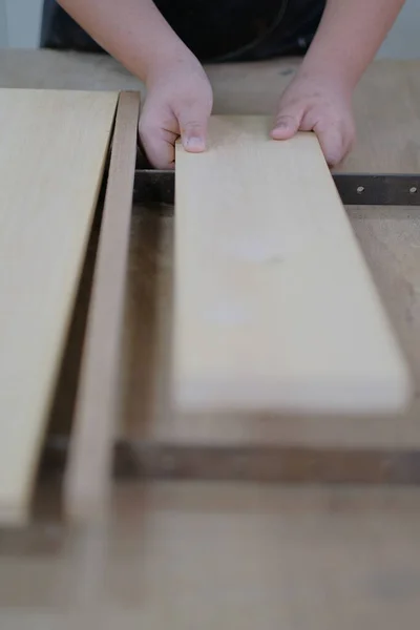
### How far does the pale wooden plank at (103, 329) lie from the point of view of this shot?
Around 109.5 cm.

### Could you tell me the width of the pale wooden plank at (103, 329)?
I'd say 3.2 cm.

